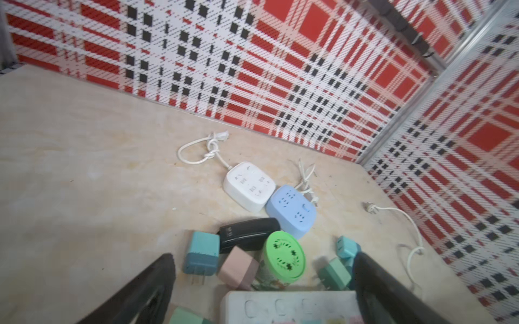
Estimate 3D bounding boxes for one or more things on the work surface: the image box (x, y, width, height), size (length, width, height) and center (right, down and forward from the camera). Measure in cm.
white square power strip: [223, 162, 53, 50]; [9.5, 8.7, 3.1]; [-2.4, 5.2, 39.2] cm

